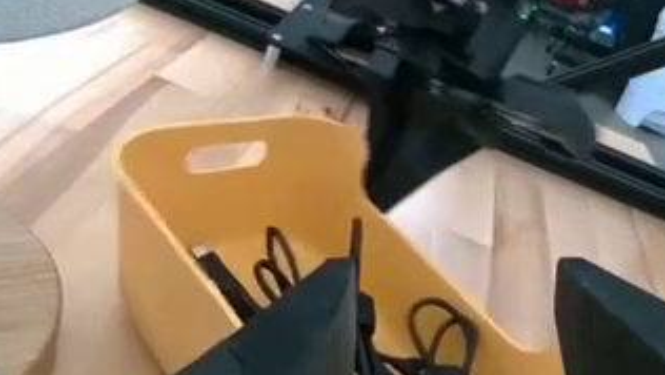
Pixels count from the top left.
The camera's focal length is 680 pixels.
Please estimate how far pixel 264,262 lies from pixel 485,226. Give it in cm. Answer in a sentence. Going straight from pixel 264,262 to pixel 485,226 covers 20.7 centimetres.
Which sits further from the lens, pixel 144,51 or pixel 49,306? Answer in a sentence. Of the two, pixel 49,306 and pixel 144,51, the farther is pixel 144,51.
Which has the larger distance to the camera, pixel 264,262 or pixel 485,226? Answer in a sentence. Between pixel 485,226 and pixel 264,262, the one that lies farther from the camera is pixel 485,226.
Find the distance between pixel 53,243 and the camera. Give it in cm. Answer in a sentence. The distance between the camera and pixel 53,243 comes out to 35.2 centimetres.
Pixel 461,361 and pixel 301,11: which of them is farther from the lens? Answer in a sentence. Ranking pixel 461,361 and pixel 301,11 by depth, the farther comes out as pixel 301,11.
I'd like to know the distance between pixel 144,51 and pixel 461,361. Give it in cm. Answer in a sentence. The straight-line distance between pixel 144,51 and pixel 461,361 is 36.1 centimetres.
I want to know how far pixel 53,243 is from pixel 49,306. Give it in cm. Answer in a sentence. Between pixel 53,243 and pixel 49,306, the distance is 8.0 centimetres.
